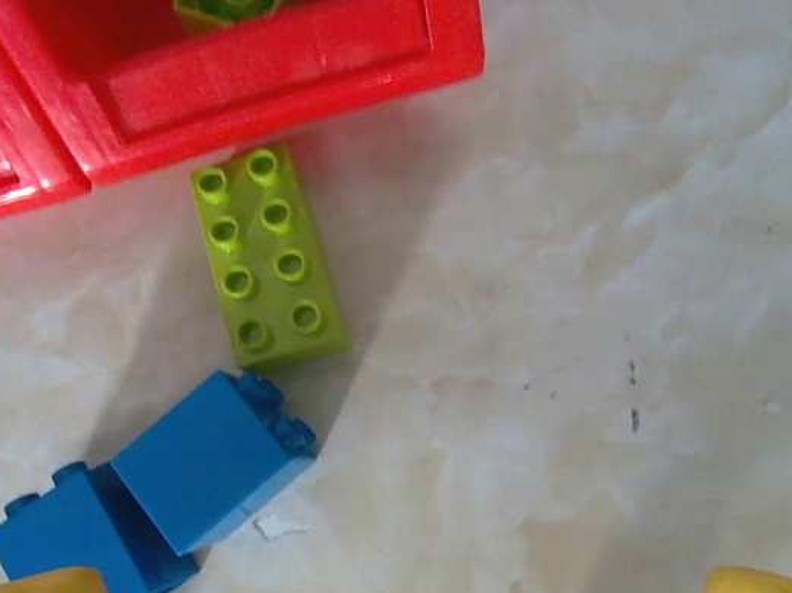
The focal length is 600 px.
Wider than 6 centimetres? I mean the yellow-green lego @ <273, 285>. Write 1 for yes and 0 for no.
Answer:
0
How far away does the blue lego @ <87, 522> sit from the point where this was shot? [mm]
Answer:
~157 millimetres
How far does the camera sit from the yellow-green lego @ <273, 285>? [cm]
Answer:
~17.5 centimetres
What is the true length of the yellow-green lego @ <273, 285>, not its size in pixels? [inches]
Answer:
~2.5 inches
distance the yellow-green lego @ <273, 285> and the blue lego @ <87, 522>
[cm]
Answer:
~8.1 centimetres
